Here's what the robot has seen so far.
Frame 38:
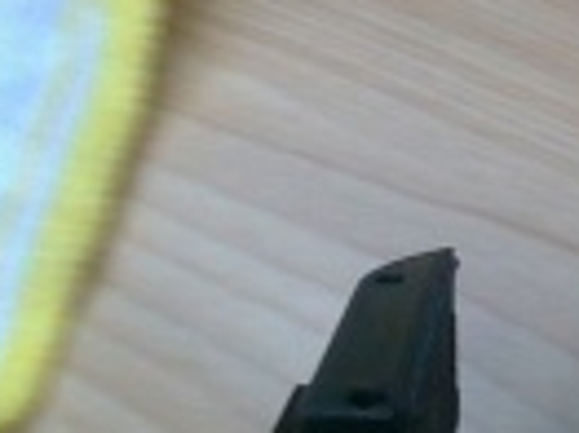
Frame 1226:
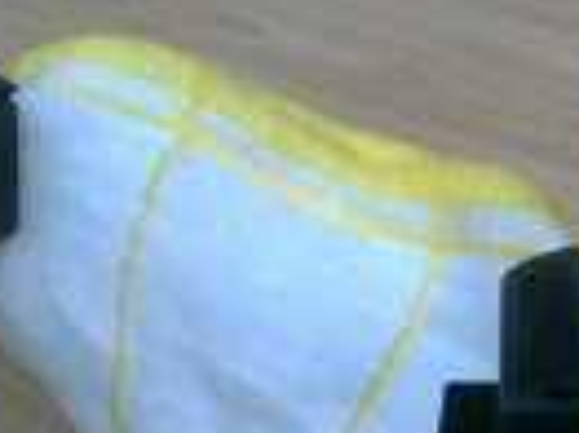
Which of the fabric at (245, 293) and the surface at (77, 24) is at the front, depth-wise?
fabric at (245, 293)
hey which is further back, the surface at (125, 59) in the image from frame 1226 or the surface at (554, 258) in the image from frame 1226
surface at (125, 59) in the image from frame 1226
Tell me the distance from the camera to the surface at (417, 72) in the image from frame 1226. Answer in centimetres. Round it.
36
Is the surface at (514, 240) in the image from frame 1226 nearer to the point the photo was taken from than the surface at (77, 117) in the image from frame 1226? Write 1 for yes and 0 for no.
1
